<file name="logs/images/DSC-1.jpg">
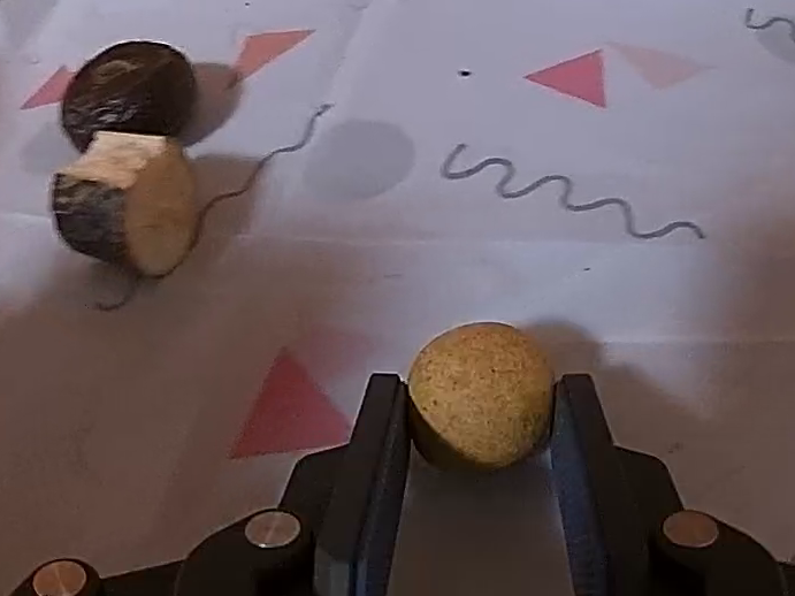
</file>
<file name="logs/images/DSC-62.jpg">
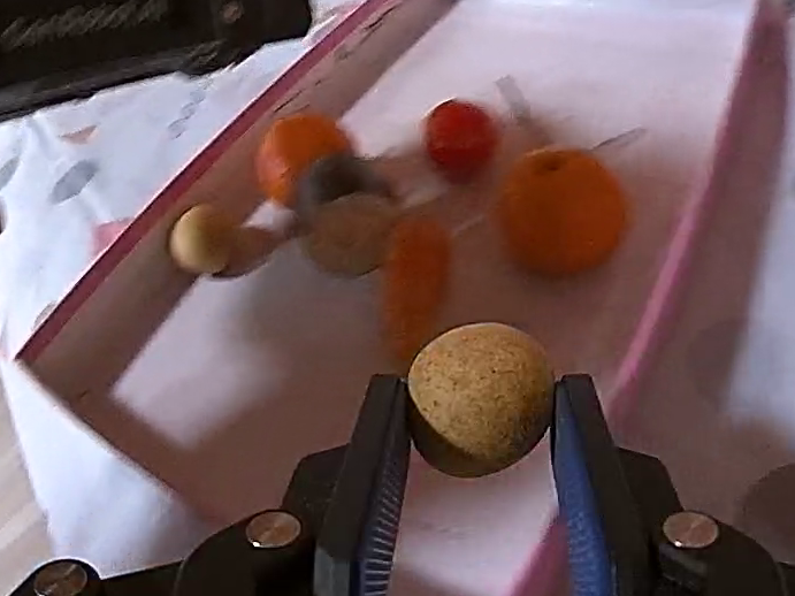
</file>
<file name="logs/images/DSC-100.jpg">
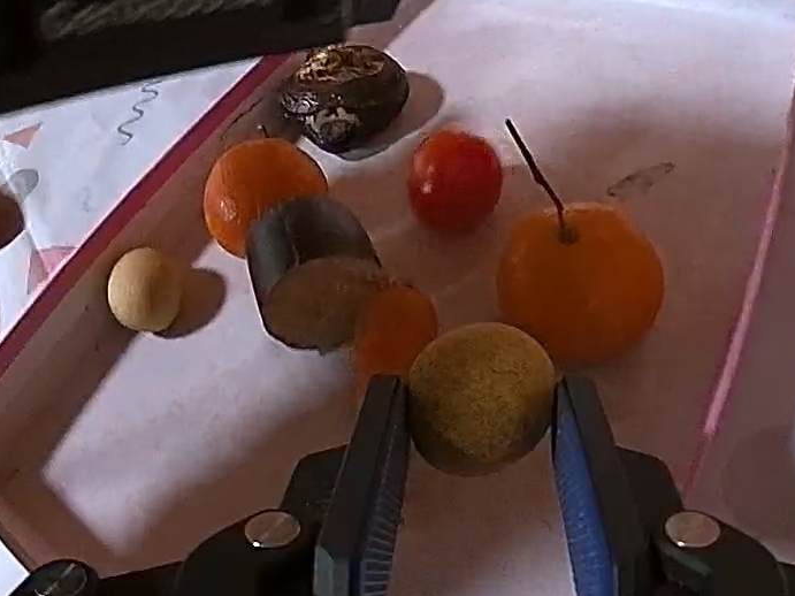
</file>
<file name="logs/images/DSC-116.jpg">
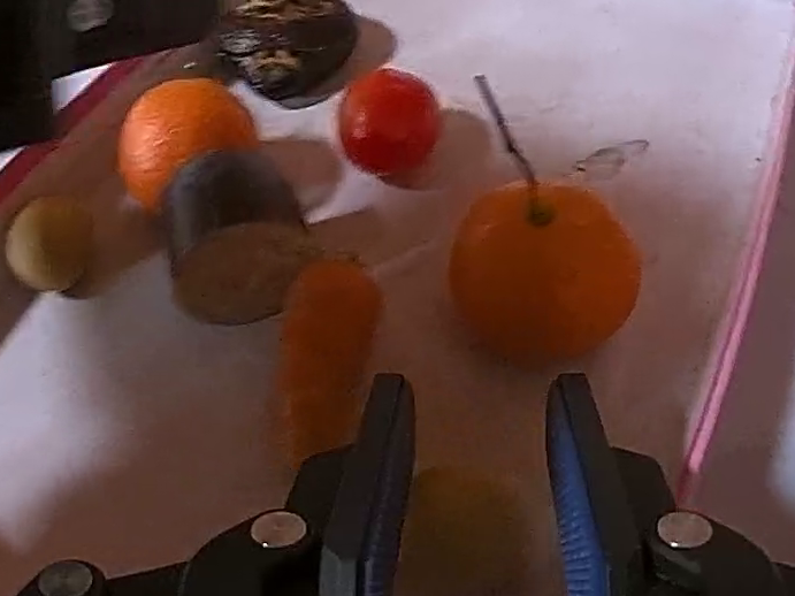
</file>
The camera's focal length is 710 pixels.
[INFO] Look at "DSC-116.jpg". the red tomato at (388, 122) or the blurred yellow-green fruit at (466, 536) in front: The blurred yellow-green fruit
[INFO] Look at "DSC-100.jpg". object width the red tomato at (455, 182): 3 cm
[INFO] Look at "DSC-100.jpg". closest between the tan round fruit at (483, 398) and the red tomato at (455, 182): The tan round fruit
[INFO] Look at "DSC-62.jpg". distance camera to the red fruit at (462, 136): 26 cm
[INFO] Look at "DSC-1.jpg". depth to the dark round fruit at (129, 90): 18 cm
